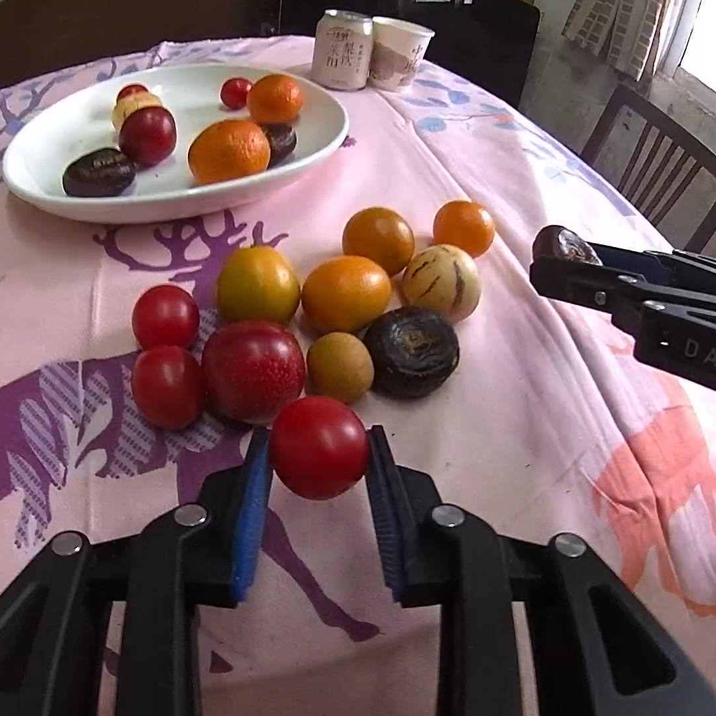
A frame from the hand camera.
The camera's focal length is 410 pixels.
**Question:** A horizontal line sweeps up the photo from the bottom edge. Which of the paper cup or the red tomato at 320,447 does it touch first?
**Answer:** The red tomato

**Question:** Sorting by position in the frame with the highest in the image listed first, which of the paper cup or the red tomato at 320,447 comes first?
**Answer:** The paper cup

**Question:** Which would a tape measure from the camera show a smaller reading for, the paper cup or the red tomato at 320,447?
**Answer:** The red tomato

